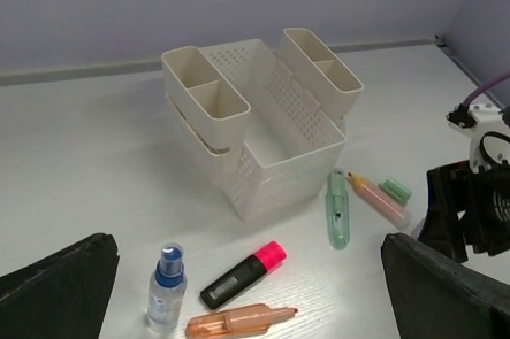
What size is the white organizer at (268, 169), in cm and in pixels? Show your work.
Actual span ≈ 22.5 cm
Opposite edges: (254, 40), (283, 206)
Apparent span = √((283 - 254)² + (206 - 40)²) = 169 px
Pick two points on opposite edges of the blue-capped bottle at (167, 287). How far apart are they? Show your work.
Actual span ≈ 2.9 cm
Opposite edges: (149, 286), (185, 289)
Apparent span = √((185 - 149)² + (289 - 286)²) = 36 px
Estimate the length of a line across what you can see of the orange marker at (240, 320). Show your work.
Actual span ≈ 11.3 cm
Opposite edges: (187, 328), (295, 313)
Apparent span = √((295 - 187)² + (328 - 313)²) = 109 px
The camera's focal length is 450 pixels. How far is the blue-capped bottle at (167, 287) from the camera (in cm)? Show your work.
Distance from the camera = focal length × actual span / apparent span = 450 × 2.9 / 36 = 36.2 cm
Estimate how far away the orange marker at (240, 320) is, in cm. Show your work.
Distance from the camera = focal length × actual span / apparent span = 450 × 11.3 / 109 = 46.7 cm
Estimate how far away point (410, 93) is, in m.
0.781
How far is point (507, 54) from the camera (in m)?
0.855
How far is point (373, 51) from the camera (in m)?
0.834
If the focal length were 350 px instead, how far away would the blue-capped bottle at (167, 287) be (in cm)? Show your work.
Distance from the camera = focal length × actual span / apparent span = 350 × 2.9 / 36 = 28.2 cm
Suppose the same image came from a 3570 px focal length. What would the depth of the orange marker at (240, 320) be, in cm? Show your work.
Distance from the camera = focal length × actual span / apparent span = 3570 × 11.3 / 109 = 370.1 cm
